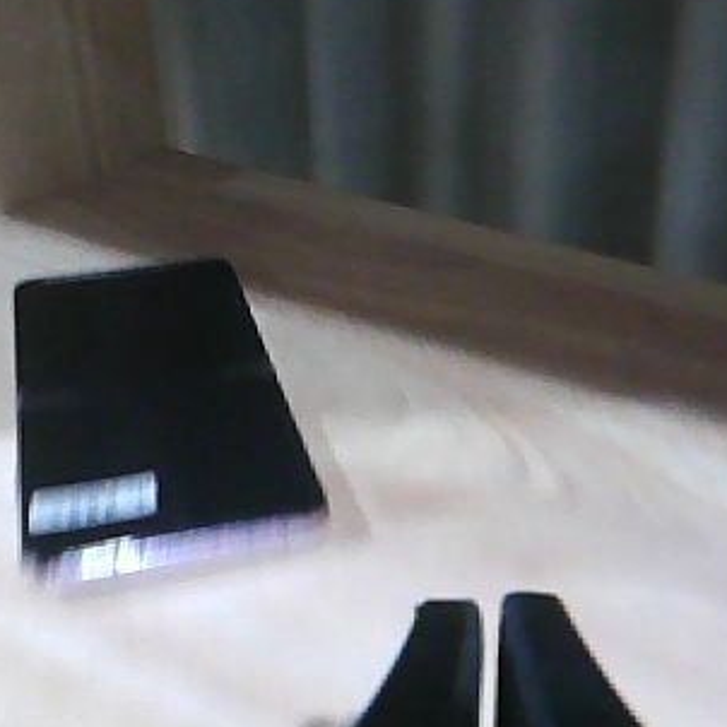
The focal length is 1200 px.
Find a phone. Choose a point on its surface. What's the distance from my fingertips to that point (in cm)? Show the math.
Where the fingertips would meet: at (498, 695), depth ≈ 12.0 cm
Phone: at (155, 420), depth ≈ 36.2 cm
Forward = object depth - fingertip depth = 36.2 - 12.0 = 24.2 cm
Right of the fingertips ≈ -10.4 cm
Down from the fingertips ≈ -2.3 cm
Distance = √(forward² + right² + down²) = √(24.2² + (-10.4)² + (-2.3)²) = 26.4 cm
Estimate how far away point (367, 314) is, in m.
0.431
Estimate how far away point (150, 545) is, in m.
0.313
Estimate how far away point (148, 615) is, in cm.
29.7
